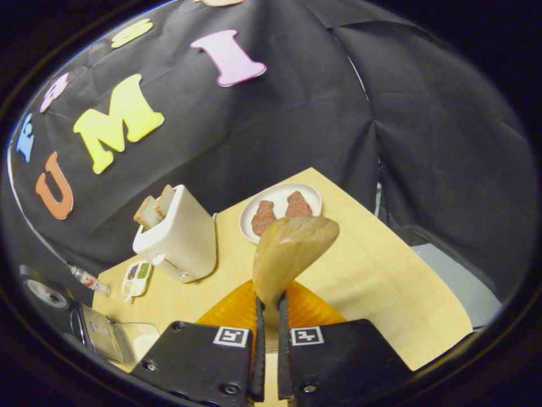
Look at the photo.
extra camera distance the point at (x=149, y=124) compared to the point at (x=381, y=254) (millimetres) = 203
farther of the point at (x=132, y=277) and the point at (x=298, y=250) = point at (x=132, y=277)
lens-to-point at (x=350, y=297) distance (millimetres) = 224
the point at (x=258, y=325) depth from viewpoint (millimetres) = 74
